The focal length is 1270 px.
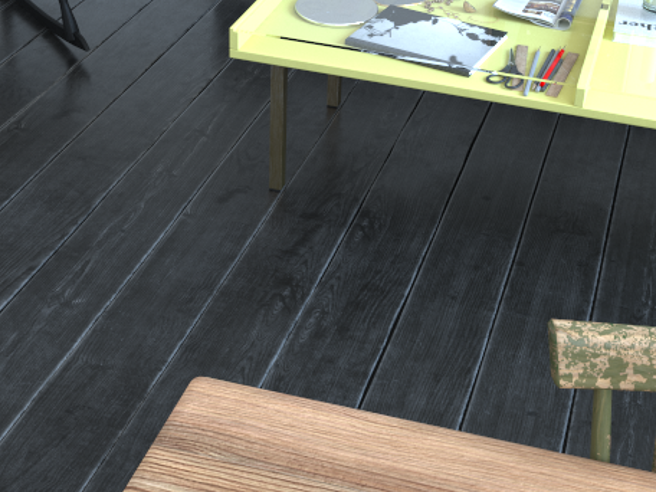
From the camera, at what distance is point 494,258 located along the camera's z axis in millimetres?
2562

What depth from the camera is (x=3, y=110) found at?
3.02 metres

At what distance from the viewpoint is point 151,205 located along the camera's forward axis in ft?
8.83

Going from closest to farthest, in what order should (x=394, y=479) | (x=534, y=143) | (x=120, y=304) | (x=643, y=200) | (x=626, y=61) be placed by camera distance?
1. (x=394, y=479)
2. (x=120, y=304)
3. (x=643, y=200)
4. (x=534, y=143)
5. (x=626, y=61)

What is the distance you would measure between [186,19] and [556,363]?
2680mm

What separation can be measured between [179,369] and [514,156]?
106 cm

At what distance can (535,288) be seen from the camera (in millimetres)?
2479

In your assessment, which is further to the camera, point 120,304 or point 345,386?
point 120,304

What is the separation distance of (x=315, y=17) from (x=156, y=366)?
32.3 feet

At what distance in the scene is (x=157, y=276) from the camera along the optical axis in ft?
8.11

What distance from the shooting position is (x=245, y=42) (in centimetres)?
255

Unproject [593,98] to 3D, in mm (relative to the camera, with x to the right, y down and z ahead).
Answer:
(510, -283, 2393)

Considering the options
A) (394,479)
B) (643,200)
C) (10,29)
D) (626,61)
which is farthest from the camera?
(626,61)

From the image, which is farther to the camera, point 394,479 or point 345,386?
point 345,386

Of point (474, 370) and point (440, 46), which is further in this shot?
point (440, 46)

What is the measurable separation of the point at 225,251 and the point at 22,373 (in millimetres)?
499

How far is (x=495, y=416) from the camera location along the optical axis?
216 centimetres

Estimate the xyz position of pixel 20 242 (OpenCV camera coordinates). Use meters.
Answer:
(-0.60, -0.01, 2.56)

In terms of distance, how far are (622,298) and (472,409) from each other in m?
0.46

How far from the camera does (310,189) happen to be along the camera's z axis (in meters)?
2.76

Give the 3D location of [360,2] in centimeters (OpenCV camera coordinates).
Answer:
(31, -233, 1199)

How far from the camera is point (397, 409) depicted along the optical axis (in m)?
2.17

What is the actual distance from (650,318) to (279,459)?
1.53 metres
